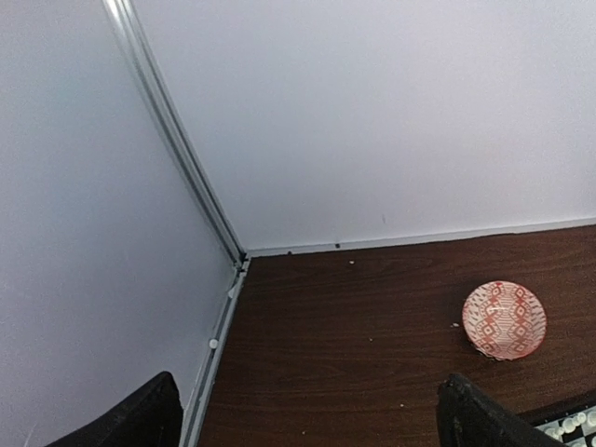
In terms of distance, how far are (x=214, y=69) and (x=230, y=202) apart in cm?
25.2

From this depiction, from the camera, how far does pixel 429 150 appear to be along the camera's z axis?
1.506 feet

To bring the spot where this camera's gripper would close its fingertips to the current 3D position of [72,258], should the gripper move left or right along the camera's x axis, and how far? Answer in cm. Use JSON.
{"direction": "left", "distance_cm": 25.7}

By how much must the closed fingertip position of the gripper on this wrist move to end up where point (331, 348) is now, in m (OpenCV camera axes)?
(0.036, 0.116, 0.342)

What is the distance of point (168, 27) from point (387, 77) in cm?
33.6

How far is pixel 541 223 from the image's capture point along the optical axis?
1.634 feet

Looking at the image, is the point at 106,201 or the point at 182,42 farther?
the point at 182,42

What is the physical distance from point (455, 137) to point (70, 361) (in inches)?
23.32

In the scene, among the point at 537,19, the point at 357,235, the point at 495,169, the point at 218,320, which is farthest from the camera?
the point at 357,235

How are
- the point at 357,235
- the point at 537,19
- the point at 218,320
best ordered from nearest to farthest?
the point at 537,19 < the point at 218,320 < the point at 357,235

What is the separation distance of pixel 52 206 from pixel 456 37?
536 mm

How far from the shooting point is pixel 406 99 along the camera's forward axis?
1.352 ft

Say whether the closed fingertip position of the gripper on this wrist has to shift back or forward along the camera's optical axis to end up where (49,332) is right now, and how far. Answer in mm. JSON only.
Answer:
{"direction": "forward", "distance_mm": 139}

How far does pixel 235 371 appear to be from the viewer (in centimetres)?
44.1

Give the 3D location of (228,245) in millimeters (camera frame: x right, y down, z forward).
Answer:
(-160, 26, 633)

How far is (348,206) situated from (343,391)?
1.022ft

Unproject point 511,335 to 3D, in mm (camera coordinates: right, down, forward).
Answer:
(285, 142, 355)

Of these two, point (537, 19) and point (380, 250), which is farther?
point (380, 250)

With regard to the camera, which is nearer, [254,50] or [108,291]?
[108,291]

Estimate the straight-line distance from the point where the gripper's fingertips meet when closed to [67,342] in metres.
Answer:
0.31

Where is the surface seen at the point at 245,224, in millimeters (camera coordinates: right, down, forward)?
(-121, -16, 614)

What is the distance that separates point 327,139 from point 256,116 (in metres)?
0.12

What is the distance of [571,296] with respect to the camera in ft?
1.21

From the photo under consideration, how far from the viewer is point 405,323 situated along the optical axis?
1.426 ft

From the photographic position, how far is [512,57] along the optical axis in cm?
33.4

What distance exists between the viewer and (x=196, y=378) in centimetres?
44.0

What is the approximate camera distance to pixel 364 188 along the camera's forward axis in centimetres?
52.5
